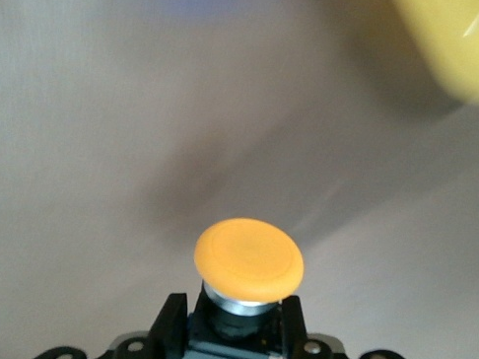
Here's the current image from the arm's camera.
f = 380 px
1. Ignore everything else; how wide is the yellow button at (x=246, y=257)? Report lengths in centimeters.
The physical width of the yellow button at (x=246, y=257) comes out to 4 centimeters.
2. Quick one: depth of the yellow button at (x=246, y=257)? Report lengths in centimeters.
The yellow button at (x=246, y=257) lies at roughly 13 centimeters from the camera.
